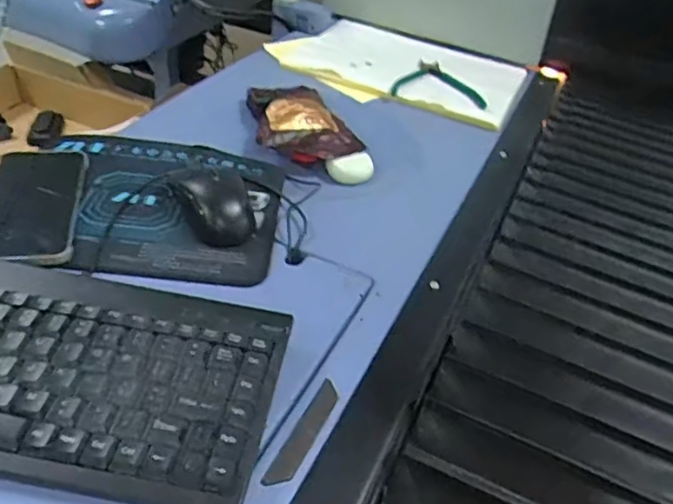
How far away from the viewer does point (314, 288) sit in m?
0.483

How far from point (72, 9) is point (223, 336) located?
1247mm

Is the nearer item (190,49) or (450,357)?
(450,357)

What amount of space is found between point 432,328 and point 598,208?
0.278 m

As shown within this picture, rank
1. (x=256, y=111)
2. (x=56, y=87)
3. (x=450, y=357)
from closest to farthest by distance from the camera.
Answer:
(x=450, y=357)
(x=256, y=111)
(x=56, y=87)

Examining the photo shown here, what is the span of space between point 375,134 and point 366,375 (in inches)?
15.53

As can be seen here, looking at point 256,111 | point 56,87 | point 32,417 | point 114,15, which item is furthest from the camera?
point 114,15

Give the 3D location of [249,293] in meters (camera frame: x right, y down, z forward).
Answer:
(-0.068, 0.032, 0.469)

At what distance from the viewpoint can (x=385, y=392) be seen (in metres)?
0.408

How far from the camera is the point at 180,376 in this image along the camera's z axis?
0.369 m

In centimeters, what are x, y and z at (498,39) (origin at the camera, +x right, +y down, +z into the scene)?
(27.1, -35.5, 100.5)

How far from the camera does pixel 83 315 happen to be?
1.291 ft

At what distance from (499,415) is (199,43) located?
7.631 ft

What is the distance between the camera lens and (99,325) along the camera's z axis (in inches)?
15.29

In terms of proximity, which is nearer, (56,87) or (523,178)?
(523,178)

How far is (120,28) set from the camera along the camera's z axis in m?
1.411

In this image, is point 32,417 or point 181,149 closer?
point 32,417

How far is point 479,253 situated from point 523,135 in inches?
10.07

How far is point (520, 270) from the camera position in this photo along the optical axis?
0.536 m

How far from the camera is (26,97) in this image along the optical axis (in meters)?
1.174

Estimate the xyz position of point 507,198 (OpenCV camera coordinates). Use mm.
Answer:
(180, -56, 635)

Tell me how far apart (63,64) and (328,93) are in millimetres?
915

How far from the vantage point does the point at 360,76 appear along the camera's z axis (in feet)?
2.663
